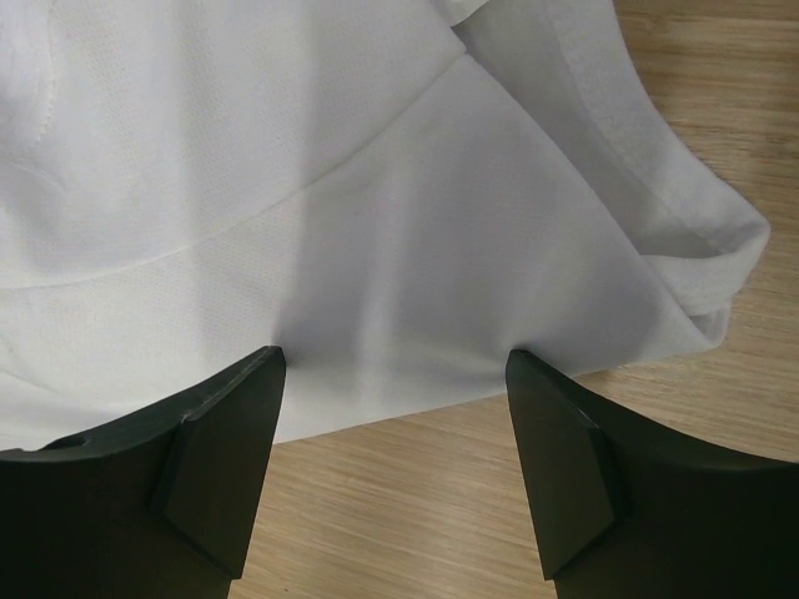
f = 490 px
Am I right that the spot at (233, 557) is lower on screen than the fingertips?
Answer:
Yes.
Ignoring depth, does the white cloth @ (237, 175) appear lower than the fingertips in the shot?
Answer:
No.
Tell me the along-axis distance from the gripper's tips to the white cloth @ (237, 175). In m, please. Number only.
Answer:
0.034
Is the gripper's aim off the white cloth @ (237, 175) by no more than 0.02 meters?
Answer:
No.
